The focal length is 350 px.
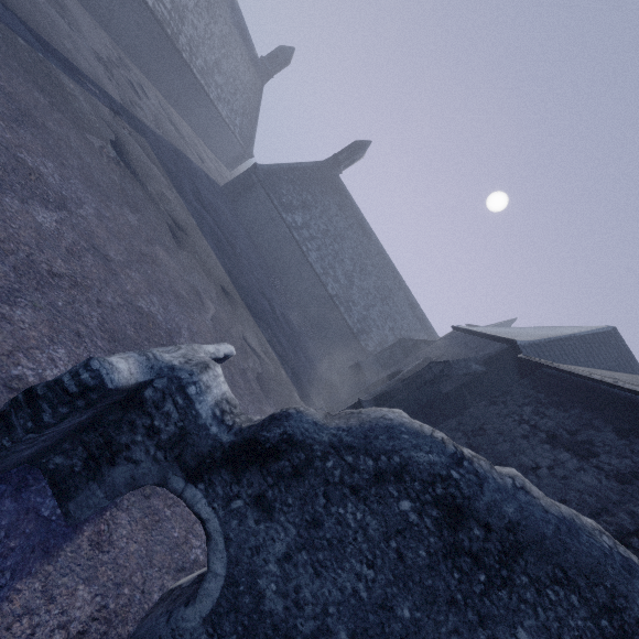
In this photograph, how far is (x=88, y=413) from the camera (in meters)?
3.13

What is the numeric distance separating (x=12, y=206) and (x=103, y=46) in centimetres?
1765

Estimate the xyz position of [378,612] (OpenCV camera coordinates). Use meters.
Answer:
(0.53, 2.65, 3.23)

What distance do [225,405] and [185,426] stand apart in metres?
0.48

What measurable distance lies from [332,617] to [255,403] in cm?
685

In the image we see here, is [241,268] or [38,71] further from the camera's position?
[241,268]

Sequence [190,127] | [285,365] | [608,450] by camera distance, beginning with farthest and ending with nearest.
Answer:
1. [190,127]
2. [285,365]
3. [608,450]

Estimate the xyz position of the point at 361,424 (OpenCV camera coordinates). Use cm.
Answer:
(42, 104, 351)

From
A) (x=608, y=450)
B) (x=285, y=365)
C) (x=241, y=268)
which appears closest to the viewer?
(x=608, y=450)

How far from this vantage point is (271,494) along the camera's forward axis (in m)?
3.40

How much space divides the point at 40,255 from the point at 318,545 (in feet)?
18.8

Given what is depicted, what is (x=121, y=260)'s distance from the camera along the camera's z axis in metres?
7.53

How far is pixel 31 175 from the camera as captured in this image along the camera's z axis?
628 cm

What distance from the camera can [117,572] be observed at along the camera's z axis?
3.83 m

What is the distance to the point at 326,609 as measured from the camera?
3.28 m

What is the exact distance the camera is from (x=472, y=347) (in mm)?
13900

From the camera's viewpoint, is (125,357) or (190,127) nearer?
(125,357)

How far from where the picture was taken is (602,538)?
3.28 m

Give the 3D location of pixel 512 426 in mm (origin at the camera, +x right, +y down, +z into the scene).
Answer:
(4383, 2438, 8137)

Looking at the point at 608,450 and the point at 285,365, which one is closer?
the point at 608,450

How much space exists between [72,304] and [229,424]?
12.1 ft

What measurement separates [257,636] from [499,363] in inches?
429

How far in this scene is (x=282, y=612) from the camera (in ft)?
10.9
